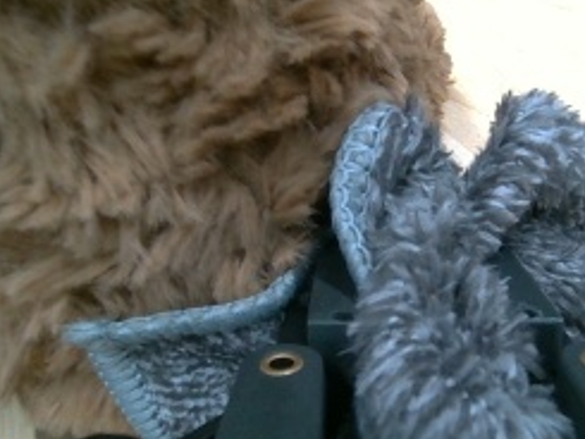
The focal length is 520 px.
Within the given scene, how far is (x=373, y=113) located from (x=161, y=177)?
1.86 inches

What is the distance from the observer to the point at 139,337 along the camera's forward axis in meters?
0.10

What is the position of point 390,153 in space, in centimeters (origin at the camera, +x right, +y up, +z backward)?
(1.9, 1.2, -9.7)

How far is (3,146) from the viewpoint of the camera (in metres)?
0.09

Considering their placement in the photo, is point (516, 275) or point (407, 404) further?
point (516, 275)

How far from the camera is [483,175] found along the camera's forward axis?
10.1 cm

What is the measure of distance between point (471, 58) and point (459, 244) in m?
0.21

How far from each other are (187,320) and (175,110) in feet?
0.14

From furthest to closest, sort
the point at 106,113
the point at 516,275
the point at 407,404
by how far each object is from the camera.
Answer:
the point at 106,113
the point at 516,275
the point at 407,404

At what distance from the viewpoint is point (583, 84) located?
237 mm

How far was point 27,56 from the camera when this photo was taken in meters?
0.11

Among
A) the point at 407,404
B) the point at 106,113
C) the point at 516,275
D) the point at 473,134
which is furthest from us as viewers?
the point at 473,134

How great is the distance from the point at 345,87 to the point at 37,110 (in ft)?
0.17

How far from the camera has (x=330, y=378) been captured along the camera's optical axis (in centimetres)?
7.7

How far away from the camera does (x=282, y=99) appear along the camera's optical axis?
0.12 meters

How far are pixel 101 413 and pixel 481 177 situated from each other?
99mm

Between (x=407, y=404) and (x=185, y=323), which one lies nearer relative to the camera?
(x=407, y=404)

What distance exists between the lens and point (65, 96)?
0.10m

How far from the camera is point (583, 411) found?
58mm

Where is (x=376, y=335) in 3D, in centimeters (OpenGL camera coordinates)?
(1.2, -1.6, -7.1)

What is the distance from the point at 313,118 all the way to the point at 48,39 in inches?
2.05

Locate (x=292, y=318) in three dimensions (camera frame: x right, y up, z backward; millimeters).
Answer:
(0, -18, -95)

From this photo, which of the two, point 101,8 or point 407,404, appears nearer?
point 407,404
